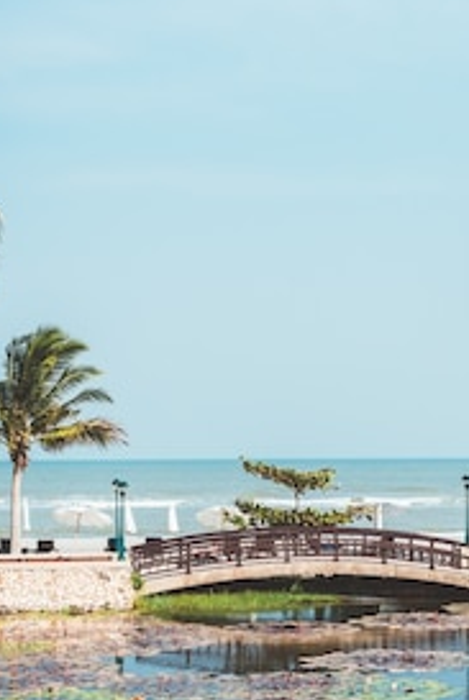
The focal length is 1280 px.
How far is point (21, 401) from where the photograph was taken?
3651 centimetres

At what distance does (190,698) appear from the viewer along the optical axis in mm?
20248

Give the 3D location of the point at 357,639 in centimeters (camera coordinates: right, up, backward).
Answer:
(266, -624, -2760)

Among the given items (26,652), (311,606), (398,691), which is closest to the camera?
(398,691)

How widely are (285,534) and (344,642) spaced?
286 inches

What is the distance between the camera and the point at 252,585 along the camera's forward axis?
37.2 metres

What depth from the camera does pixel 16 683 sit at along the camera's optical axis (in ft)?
70.6

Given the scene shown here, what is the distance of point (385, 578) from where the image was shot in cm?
3389

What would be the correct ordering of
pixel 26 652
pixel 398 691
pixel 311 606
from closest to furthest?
1. pixel 398 691
2. pixel 26 652
3. pixel 311 606

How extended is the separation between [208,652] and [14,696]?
5.92 m

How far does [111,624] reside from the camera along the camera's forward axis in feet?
95.8

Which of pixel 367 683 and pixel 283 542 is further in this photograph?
pixel 283 542

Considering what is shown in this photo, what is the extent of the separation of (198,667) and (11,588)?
8457 mm

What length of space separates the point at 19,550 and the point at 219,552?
18.1 ft

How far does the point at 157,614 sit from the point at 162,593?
236 cm

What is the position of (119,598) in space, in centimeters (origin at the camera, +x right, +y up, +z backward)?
(-276, -599, -3124)

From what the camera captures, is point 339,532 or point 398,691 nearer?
point 398,691

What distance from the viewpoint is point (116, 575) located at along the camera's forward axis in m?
31.3

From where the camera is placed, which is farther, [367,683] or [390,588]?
[390,588]

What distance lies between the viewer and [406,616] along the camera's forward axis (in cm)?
3151

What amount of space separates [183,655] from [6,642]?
395 cm

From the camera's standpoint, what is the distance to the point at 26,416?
36.6 metres

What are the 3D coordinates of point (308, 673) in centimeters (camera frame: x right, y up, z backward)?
(134, -577, -2294)
